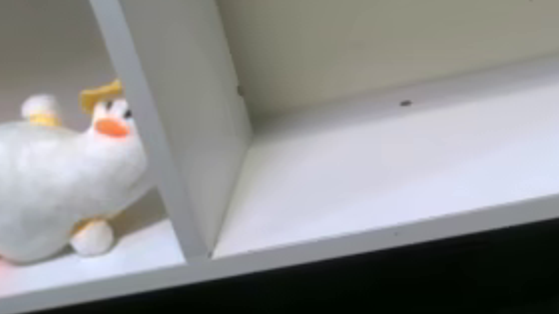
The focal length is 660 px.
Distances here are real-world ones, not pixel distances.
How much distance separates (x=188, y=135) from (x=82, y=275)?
92mm

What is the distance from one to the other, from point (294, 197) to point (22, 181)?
0.14 metres

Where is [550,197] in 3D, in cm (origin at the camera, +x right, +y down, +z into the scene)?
(12.5, 1.8, 29.4)

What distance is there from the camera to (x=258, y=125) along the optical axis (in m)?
0.49

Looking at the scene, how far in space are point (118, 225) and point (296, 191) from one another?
10.2cm

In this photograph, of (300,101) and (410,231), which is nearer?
(410,231)

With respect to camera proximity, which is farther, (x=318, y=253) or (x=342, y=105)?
(x=342, y=105)

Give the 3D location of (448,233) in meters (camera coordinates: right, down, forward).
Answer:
(0.080, 0.036, 0.303)

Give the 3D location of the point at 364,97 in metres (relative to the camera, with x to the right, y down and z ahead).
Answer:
(0.064, -0.044, 0.491)

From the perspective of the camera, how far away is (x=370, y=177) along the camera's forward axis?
36.0cm

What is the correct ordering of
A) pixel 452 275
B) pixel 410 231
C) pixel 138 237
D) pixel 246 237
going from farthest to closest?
pixel 452 275, pixel 138 237, pixel 246 237, pixel 410 231

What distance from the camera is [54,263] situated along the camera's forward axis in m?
0.36

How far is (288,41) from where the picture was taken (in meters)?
0.48

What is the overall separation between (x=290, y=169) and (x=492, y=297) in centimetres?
14.1

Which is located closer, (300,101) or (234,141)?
(234,141)

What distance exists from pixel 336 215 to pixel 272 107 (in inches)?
7.58

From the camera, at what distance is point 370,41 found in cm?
48.2

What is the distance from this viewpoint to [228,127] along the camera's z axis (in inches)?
16.19

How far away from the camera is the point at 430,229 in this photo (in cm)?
30.3

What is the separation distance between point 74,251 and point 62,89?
0.15 m

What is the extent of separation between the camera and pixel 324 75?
494 mm

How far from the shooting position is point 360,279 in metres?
0.42

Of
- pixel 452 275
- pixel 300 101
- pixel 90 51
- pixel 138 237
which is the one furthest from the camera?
pixel 300 101
